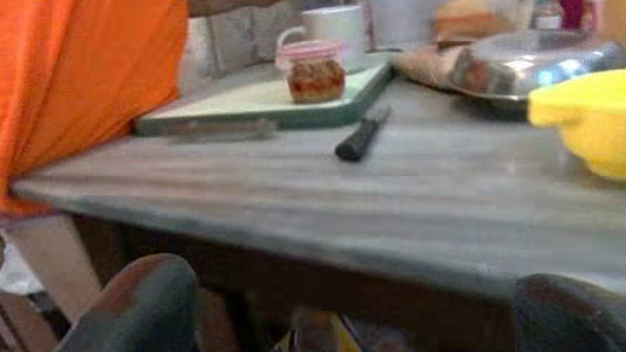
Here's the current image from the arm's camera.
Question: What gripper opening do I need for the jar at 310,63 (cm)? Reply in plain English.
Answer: The jar at 310,63 has a width of 6.1 centimetres.

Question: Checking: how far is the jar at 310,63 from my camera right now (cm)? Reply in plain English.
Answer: Measured from the camera, the jar at 310,63 is 51.7 centimetres away.

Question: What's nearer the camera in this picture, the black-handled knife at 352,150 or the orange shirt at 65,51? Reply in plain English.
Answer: Out of the black-handled knife at 352,150 and the orange shirt at 65,51, closest to the camera is the black-handled knife.

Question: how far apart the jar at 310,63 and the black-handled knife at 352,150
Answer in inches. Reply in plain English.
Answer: A string stretched from the jar at 310,63 to the black-handled knife at 352,150 would measure 6.3 inches.

